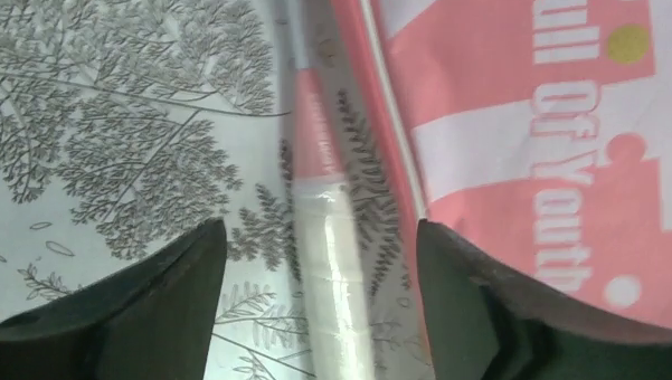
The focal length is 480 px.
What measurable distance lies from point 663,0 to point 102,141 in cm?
18.4

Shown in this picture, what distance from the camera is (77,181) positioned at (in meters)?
0.158

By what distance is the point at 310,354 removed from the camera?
215mm

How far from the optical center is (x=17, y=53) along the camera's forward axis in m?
0.145

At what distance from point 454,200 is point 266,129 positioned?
7.9 centimetres

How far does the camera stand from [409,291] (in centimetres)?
24.6

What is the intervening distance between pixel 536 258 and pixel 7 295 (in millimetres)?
176

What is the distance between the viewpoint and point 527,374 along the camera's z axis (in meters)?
0.071

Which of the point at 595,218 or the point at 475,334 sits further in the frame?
the point at 595,218

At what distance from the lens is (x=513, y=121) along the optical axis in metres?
0.160

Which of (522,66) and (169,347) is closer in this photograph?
(169,347)

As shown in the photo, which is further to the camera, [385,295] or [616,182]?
[385,295]

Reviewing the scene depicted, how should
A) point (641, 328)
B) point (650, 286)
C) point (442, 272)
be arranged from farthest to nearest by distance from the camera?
point (650, 286) > point (442, 272) > point (641, 328)

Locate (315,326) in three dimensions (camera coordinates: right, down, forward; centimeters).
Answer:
(-0.8, 5.6, 19.9)

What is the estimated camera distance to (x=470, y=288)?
9.8 centimetres

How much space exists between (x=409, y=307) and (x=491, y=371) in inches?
6.45

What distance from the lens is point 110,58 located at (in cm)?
16.0

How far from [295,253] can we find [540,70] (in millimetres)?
118

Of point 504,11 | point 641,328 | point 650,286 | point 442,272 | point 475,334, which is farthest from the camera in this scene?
point 650,286

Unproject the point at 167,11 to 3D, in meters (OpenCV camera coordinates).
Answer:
(-0.061, -0.064, 0.170)

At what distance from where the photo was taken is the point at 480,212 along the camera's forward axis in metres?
0.171

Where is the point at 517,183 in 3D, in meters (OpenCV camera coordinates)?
(0.062, -0.002, 0.166)
